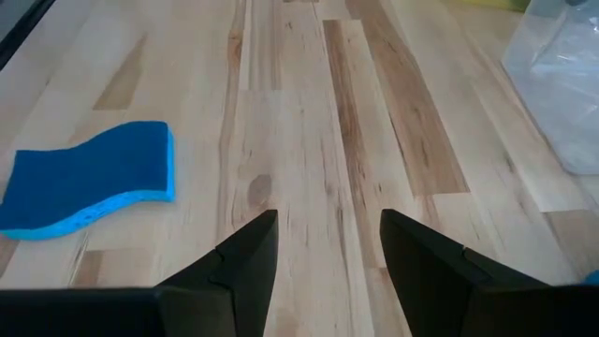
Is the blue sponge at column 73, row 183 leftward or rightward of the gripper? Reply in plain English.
Going by the photo, left.
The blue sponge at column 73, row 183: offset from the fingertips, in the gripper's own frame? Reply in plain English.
Go 16.7 cm left, 2.5 cm down and 9.0 cm forward.
